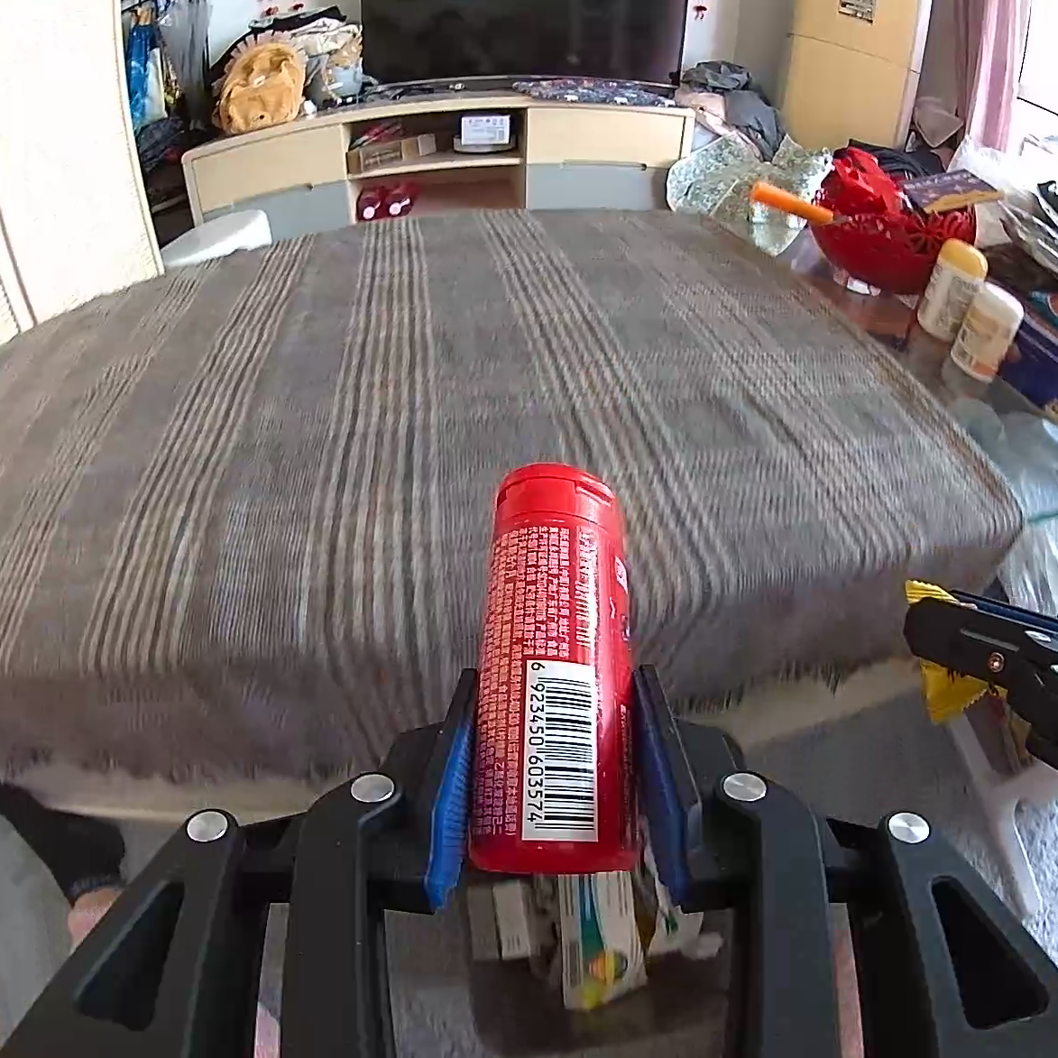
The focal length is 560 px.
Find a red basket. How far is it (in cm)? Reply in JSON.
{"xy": [887, 250], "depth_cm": 43.9}
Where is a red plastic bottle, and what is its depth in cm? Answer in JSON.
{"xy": [551, 791], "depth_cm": 8.9}
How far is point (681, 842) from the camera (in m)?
0.07
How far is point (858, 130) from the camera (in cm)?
126.4
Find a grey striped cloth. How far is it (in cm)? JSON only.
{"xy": [190, 535], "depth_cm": 23.2}
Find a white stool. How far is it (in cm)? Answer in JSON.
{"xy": [241, 229], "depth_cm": 105.6}
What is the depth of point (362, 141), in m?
1.20
